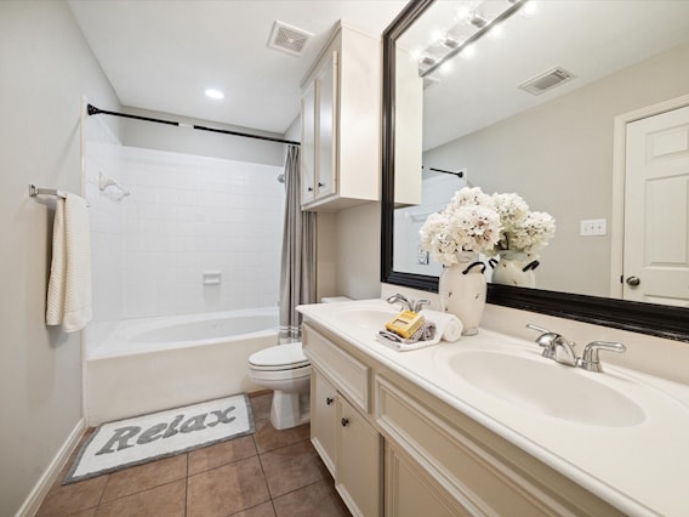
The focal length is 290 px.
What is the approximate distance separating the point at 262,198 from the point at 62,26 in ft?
6.08

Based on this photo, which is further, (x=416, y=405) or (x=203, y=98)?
(x=203, y=98)

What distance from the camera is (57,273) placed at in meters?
1.45

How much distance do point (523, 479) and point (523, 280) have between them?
2.19ft

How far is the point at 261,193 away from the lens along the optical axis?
3.27 metres

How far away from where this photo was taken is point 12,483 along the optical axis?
1189 mm

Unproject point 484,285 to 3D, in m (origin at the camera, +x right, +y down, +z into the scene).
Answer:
(0.50, 0.10, 1.00)

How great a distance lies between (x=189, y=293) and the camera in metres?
2.98

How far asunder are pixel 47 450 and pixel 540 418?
6.82ft

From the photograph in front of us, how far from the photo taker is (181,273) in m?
2.95

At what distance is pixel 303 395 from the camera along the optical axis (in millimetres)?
2008

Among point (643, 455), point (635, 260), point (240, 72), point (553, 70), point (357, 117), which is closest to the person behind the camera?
point (643, 455)

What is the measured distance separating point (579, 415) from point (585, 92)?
904 mm

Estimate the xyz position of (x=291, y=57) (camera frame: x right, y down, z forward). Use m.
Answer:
(-0.35, -1.35, 1.98)

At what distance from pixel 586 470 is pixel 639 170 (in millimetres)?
766

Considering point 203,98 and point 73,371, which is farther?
point 203,98

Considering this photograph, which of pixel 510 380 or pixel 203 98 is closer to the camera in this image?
pixel 510 380

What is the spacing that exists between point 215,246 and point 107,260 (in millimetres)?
892

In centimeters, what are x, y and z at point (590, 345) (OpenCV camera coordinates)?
(61, 22, 69)

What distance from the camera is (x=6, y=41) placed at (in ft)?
3.87

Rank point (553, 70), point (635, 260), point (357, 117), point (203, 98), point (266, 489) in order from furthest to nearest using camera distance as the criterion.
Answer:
point (203, 98) > point (357, 117) > point (266, 489) > point (553, 70) > point (635, 260)

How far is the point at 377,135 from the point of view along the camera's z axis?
5.71 ft

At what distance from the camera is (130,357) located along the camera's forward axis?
2.01 m
